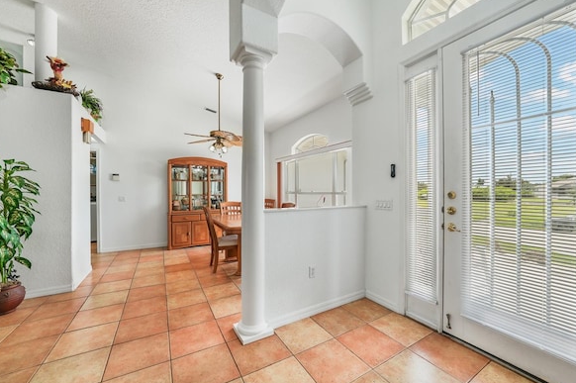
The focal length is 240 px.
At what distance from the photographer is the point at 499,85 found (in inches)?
63.3

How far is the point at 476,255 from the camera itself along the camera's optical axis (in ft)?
5.72

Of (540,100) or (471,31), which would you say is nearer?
(540,100)

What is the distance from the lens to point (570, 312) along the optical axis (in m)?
1.34

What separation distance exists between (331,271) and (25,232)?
3.11 m

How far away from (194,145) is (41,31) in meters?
2.89

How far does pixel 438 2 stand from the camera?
2016mm

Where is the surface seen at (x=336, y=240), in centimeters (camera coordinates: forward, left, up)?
(244, -50, -51)

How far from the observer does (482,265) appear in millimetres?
1710

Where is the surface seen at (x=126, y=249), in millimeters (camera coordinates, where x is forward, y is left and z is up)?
(4902, 3268, -1176)

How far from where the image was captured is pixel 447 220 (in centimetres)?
189

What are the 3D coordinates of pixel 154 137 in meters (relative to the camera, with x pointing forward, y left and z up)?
(5.15, 2.85, 1.17)

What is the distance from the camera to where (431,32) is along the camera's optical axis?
1.98m

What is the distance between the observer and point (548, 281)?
1409 mm

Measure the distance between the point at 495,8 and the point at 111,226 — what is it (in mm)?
6218

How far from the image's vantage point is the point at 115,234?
4844 millimetres

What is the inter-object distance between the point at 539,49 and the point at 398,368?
2232 millimetres

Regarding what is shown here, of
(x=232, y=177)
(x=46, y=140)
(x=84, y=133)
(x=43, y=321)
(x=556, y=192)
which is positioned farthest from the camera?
(x=232, y=177)

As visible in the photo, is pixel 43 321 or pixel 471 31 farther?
pixel 43 321

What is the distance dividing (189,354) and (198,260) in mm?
2499

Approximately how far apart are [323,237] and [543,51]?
6.63 ft

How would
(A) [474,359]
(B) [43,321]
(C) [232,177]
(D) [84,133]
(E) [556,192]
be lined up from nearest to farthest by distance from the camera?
(E) [556,192] < (A) [474,359] < (B) [43,321] < (D) [84,133] < (C) [232,177]
